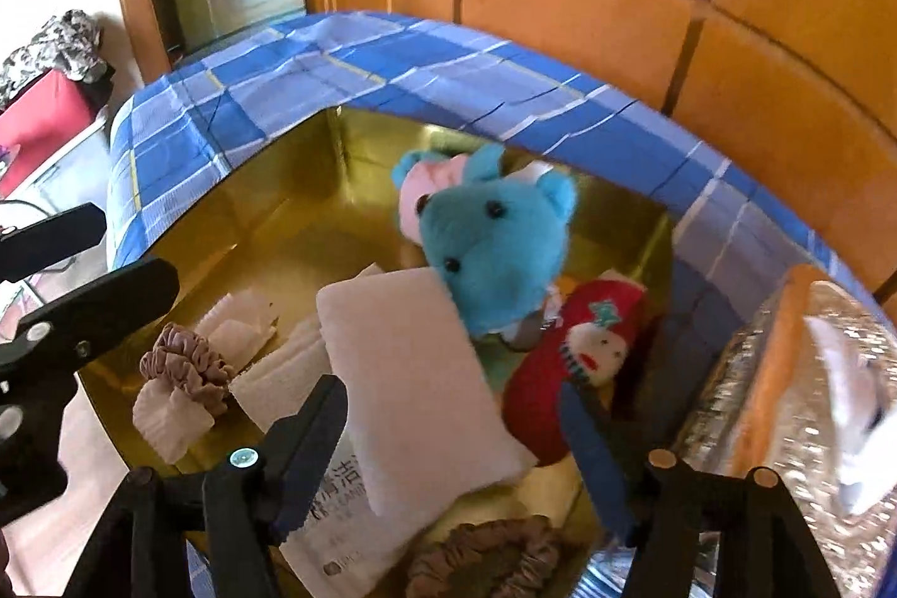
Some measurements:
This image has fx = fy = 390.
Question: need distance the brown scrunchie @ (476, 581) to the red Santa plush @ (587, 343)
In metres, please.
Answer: 0.123 m

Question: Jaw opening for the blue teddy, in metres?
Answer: 0.076 m

